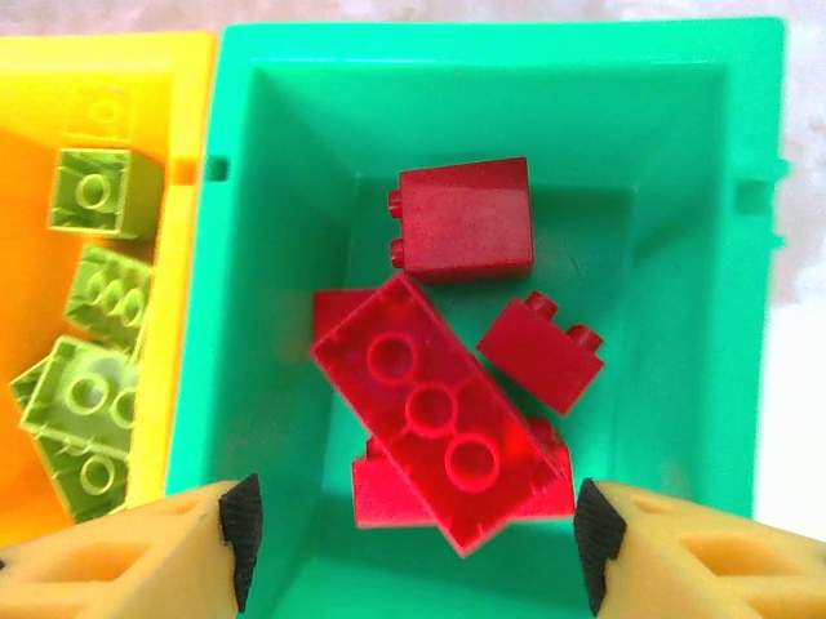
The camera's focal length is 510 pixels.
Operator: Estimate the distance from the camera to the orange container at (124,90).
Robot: 0.137 m
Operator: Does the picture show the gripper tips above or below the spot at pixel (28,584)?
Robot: Above
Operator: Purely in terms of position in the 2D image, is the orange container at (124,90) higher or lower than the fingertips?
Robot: Higher
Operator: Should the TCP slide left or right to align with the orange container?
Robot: Left
